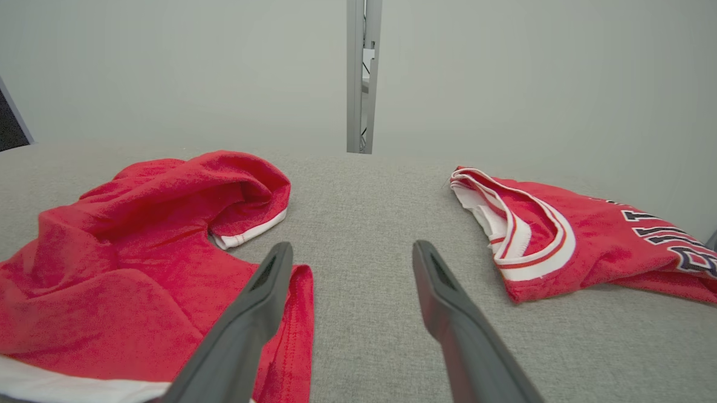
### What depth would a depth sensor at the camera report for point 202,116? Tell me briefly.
Roughly 29.7 inches from the viewpoint.

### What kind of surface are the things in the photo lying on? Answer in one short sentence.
They are lying on a flat, light grey surface with a speckled, fabric-like texture.

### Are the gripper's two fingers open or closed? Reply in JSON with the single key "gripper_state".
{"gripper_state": "open"}

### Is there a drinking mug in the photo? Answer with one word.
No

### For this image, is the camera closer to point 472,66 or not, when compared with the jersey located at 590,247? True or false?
False

